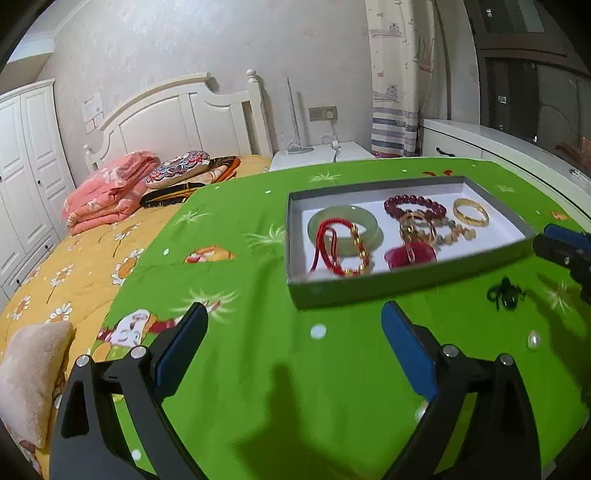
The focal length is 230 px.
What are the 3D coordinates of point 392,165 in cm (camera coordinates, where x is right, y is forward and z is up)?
(20.7, 43.3, 16.4)

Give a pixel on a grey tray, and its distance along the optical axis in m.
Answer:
(373, 286), 0.170 m

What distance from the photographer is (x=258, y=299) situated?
0.661 ft

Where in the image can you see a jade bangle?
(368, 223)

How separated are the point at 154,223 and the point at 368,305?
35.80 inches

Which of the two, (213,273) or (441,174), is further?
(441,174)

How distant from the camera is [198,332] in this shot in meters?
0.100

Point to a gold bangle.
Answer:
[471,213]

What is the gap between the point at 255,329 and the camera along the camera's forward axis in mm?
175

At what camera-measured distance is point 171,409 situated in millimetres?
119

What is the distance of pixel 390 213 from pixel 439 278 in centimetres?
11.7

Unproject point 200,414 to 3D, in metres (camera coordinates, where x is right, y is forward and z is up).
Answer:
(-0.067, 0.117, -0.121)

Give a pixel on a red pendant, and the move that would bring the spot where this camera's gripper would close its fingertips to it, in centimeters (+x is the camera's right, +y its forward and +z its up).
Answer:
(410, 255), offset (10.0, 4.9, 2.4)

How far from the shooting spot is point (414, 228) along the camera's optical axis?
22.3cm

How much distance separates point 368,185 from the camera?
299 mm

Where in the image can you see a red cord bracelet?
[332,247]

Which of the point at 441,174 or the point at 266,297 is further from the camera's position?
the point at 441,174

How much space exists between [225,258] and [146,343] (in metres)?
0.134

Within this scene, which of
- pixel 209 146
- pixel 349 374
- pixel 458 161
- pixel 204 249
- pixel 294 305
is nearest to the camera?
pixel 349 374

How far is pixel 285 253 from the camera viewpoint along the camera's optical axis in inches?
7.74

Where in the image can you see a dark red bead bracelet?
(414, 206)

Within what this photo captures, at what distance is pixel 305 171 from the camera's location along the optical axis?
466mm

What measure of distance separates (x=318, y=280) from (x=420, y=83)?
978mm
